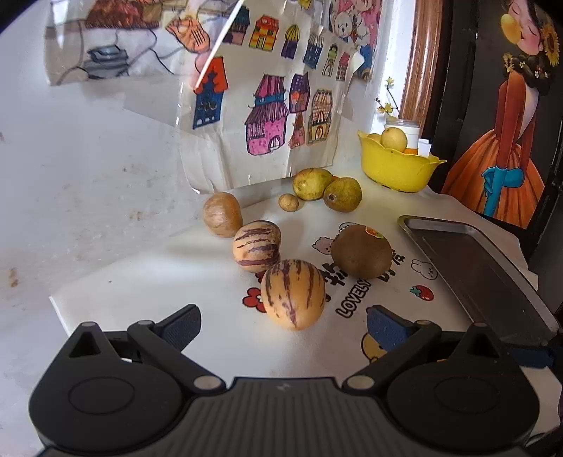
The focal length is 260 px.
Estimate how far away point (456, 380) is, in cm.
5.0
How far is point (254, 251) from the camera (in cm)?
22.4
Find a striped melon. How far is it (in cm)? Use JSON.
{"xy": [293, 294], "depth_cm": 17.3}
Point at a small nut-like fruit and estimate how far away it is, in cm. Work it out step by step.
Pixel: (289, 202)
Endpoints: (278, 202), (300, 202)
Size in the image = 300 - 278 = 22 px
Real size ~ 3.2 cm
Depth = focal length * real size / size in the image = 260 * 3.2 / 22 = 37.8 cm
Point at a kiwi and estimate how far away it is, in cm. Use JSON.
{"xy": [361, 250], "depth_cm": 24.3}
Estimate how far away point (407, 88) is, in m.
0.542
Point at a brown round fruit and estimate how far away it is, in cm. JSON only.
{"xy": [222, 214], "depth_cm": 26.8}
